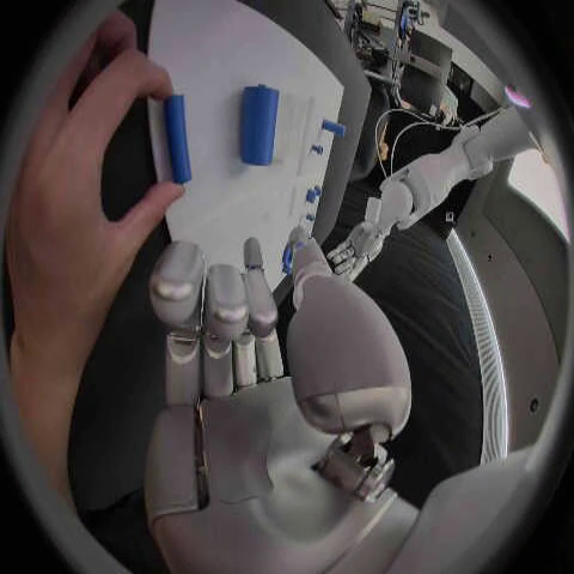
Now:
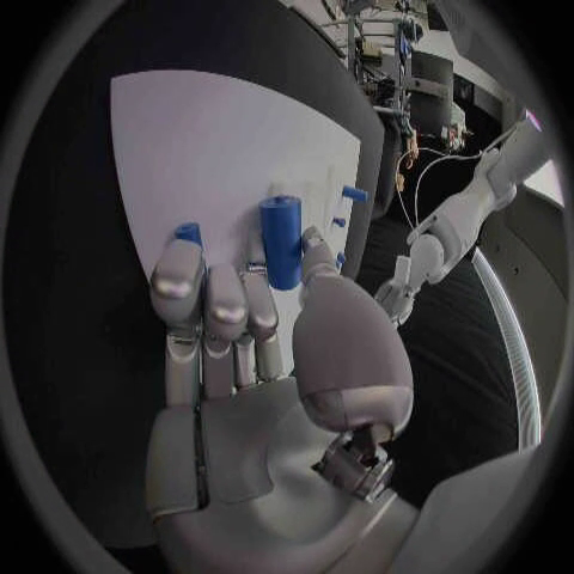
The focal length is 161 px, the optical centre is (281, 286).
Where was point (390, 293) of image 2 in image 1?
[362, 234]
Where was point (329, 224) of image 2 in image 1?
[307, 151]
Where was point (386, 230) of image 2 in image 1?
[366, 193]
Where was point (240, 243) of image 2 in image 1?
[228, 132]
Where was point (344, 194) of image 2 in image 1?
[324, 127]
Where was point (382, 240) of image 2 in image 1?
[360, 202]
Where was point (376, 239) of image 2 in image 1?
[354, 200]
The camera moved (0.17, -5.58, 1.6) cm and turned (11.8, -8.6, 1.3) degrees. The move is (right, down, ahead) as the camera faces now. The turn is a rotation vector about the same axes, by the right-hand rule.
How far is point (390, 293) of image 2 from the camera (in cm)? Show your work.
Match in image 1: (362, 234)
Lens distortion: too large to triangulate
Estimated depth ≈ 34.6 cm
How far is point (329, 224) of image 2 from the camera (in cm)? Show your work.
Match in image 1: (307, 151)
Lens distortion: too large to triangulate
Estimated depth ≈ 23.8 cm
